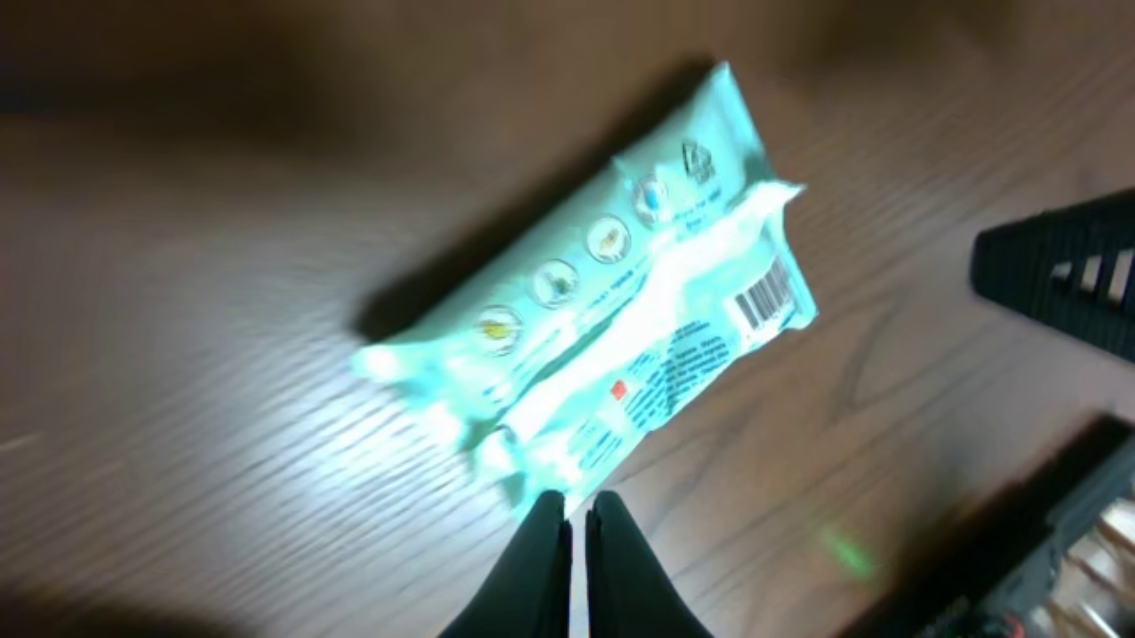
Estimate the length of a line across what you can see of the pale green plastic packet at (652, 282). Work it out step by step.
Real size ≈ 12.4 cm
Edges: (455, 440), (780, 180)
Apparent size = √((780 − 455)² + (440 − 180)²) = 416 px
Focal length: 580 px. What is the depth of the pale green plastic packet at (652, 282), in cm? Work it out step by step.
Depth = focal length × real size ÷ apparent size = 580 × 12.4 ÷ 416 = 17.3 cm
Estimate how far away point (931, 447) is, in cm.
30.7
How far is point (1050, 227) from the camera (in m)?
0.130
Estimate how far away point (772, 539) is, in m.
0.270
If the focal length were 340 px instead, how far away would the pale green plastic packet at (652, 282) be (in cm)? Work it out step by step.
Depth = focal length × real size ÷ apparent size = 340 × 12.4 ÷ 416 = 10.1 cm
